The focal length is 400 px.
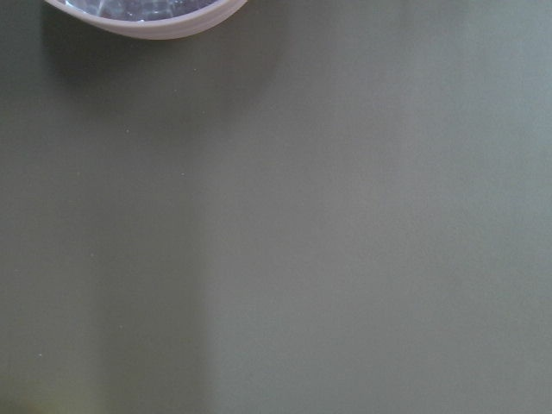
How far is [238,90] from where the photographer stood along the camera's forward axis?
333 mm

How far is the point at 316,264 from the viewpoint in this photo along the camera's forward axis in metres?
0.339

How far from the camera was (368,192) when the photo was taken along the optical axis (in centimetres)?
34.0

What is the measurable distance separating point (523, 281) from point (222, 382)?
0.275 m

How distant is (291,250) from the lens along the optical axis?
13.30 inches

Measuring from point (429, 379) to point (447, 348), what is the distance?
3.2cm

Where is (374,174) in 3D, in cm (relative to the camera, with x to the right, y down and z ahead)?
(8.3, -2.6, 33.9)

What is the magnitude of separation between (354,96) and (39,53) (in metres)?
0.262

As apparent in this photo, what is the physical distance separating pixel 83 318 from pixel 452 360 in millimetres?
317

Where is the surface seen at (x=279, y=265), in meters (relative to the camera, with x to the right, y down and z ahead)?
(0.002, 0.050, 0.338)

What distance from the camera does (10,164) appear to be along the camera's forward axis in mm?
326

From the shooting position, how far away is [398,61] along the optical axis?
0.338 metres

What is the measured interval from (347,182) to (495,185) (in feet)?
0.424

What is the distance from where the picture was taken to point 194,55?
1.084 ft

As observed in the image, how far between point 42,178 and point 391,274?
0.992 feet

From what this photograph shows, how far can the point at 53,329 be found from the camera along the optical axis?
1.085ft

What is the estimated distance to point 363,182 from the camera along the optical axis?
1.113ft

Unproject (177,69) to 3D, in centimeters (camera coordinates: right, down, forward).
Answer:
(-8.3, -11.3, 33.0)
